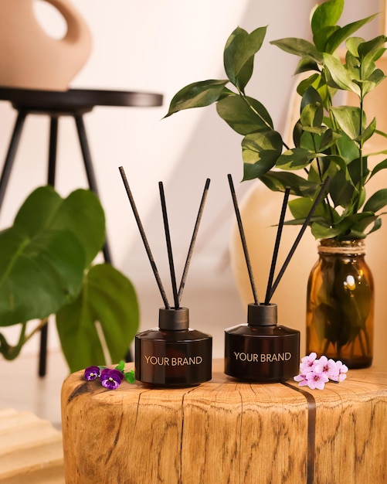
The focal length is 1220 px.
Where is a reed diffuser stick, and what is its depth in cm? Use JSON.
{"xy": [144, 237], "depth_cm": 122.1}
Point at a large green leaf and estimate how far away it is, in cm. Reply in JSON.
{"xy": [103, 310], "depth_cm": 189.1}
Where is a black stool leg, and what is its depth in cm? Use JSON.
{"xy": [52, 183], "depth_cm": 229.0}
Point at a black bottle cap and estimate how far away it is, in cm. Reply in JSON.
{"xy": [173, 318], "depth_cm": 120.2}
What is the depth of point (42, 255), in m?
1.67
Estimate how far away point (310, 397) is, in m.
1.20
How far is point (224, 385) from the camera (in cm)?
122.6
